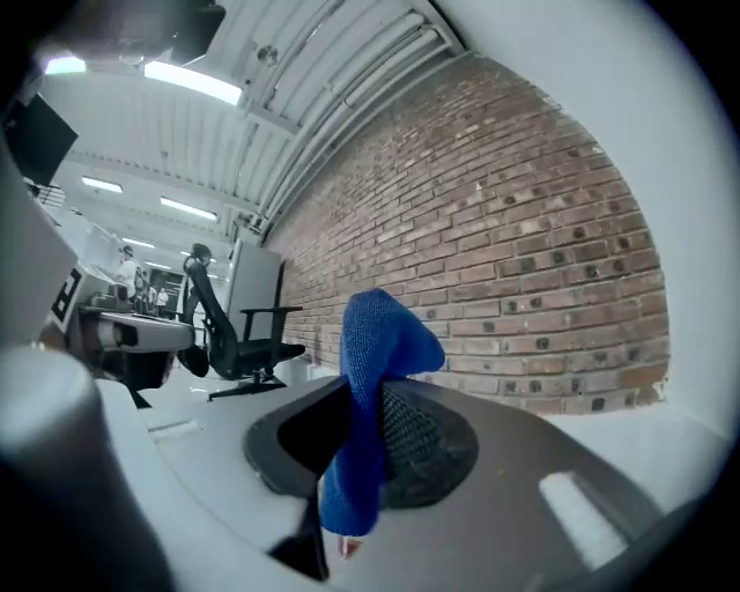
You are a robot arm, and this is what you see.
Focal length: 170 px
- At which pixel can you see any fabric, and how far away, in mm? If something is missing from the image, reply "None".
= (370, 404), 94 mm
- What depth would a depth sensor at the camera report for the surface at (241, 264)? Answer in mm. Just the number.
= 1571
